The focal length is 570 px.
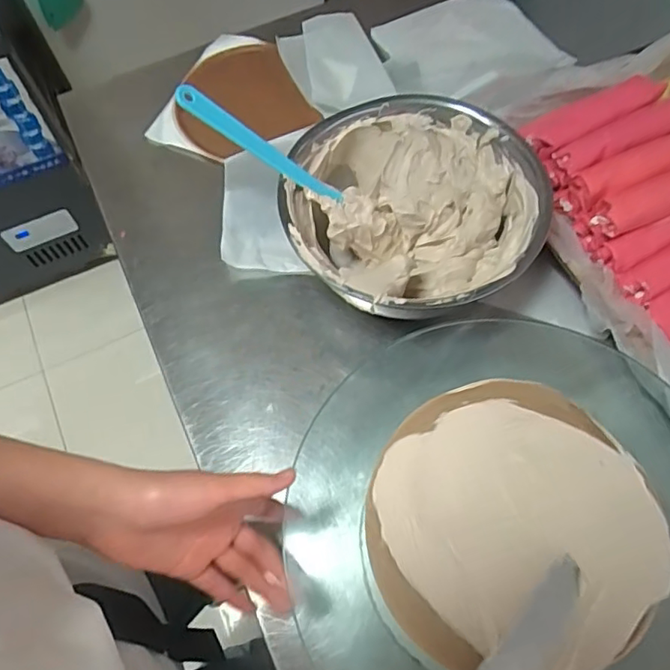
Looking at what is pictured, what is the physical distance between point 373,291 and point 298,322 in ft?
0.372

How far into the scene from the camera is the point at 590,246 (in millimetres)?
560

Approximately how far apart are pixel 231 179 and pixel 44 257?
943mm

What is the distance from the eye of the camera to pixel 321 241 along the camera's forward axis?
569 millimetres

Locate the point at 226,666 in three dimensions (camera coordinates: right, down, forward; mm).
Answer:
(-175, 536, 925)

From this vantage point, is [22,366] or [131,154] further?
[22,366]

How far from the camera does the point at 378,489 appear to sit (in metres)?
0.394

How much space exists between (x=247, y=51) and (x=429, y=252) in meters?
0.341

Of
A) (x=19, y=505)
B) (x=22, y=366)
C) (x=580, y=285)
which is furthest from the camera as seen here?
(x=22, y=366)

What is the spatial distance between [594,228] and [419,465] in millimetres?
305

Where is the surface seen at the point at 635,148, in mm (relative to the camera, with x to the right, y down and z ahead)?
(294, -183, 561)

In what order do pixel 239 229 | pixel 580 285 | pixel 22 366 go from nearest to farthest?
pixel 580 285
pixel 239 229
pixel 22 366

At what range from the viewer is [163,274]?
0.596 meters

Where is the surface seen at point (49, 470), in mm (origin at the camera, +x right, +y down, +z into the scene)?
(-166, 79, 333)

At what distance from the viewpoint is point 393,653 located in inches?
17.30

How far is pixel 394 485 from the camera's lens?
1.307 ft

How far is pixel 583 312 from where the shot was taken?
0.529 metres

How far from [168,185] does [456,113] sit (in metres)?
0.321

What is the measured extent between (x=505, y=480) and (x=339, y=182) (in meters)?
0.346

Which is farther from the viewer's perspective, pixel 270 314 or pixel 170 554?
pixel 270 314

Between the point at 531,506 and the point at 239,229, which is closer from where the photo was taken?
the point at 531,506

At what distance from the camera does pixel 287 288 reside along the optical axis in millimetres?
583

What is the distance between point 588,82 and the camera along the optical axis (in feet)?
2.015
